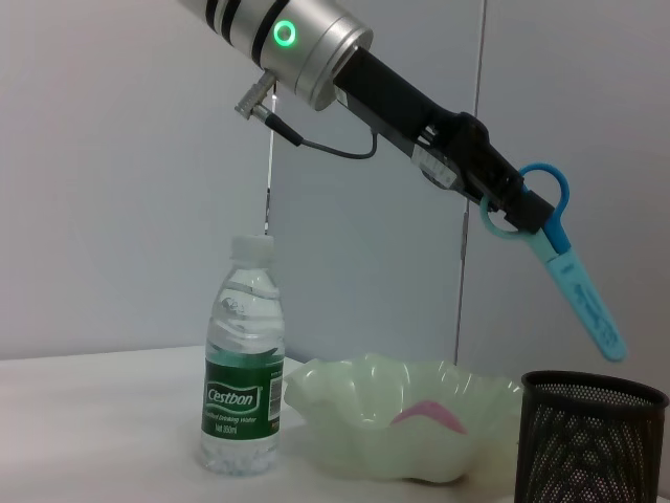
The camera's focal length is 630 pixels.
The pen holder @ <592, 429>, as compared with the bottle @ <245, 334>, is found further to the right in the image.
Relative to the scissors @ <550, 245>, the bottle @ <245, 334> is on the left in the image.
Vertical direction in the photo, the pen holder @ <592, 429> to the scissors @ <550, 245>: up.
